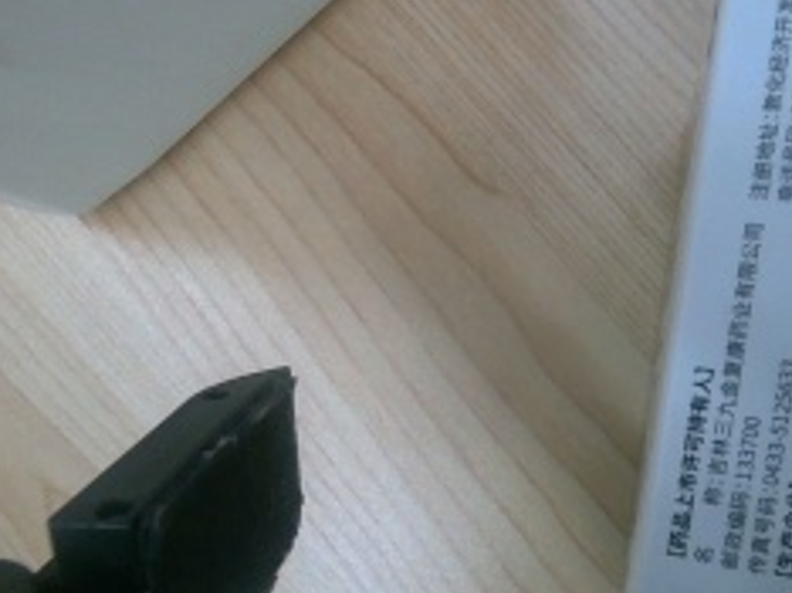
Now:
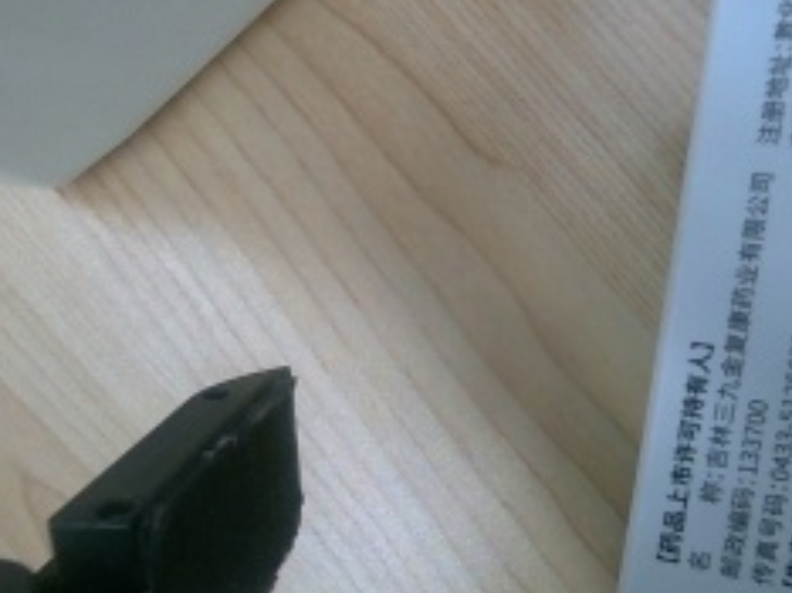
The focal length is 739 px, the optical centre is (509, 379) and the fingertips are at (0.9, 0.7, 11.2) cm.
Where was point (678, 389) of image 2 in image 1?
[683, 408]
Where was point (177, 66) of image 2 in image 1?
[196, 102]
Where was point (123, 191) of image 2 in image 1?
[142, 218]
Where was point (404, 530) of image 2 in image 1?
[409, 534]
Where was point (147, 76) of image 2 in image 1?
[168, 112]
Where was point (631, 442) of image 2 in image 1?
[625, 452]
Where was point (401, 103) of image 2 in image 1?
[404, 135]
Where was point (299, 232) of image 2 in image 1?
[309, 255]
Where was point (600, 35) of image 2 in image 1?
[590, 73]
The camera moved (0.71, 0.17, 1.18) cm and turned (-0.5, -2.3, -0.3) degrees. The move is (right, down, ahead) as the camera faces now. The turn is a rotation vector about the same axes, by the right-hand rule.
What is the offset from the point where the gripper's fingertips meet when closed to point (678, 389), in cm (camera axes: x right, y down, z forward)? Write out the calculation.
Same point in image 1: (683, 408)
Lens distortion: small
Corrected for the turn = (683, 408) rotated by (0.5, 2.3, 0.3) degrees = (714, 403)
Shift in x = 714 − 678 = 36 px
Pixels from centre = 714 − 509 = 205 px
Depth = (focal length × move right − pixels from centre × move ahead) / shift = (739 × 0.71 − 205 × 1.18) / 36 = (524.69 − 241.9) / 36 = 282.79 / 36 = 7.9 cm
Right of the camera = (x − centre x) × depth / focal length = (678 − 509) × 7.9 / 739 = 1.8 cm
Down from the camera = (y − centre y) × depth / focal length = (389 − 379) × 7.9 / 739 = 0.1 cm
From the fingertips = (right, down, depth) − fingertips = (1.8, 0.1, 7.9) − (0.9, 0.7, 11.2) = (0.9, -0.6, -3.3) cm
Would the fingertips close on that exact spot? maybe
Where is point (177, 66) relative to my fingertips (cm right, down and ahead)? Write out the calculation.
Same point in image 1: (196, 102)
Lens distortion: small
Corrected for the turn = (196, 102) rotated by (0.5, 2.3, 0.3) degrees = (231, 98)
Shift in x = 231 − 177 = 54 px
Pixels from centre = 231 − 509 = -278 px
Depth = (focal length × move right − pixels from centre × move ahead) / shift = (739 × 0.71 − (-278) × 1.18) / 54 = (524.69 − (-328.04)) / 54 = 852.73 / 54 = 15.8 cm
Right of the camera = (x − centre x) × depth / focal length = (177 − 509) × 15.8 / 739 = -7.1 cm
Down from the camera = (y − centre y) × depth / focal length = (66 − 379) × 15.8 / 739 = -6.7 cm
From the fingertips = (right, down, depth) − fingertips = (-7.1, -6.7, 15.8) − (0.9, 0.7, 11.2) = (-8.0, -7.4, 4.6) cm
Would the fingertips close on that exact spot? no
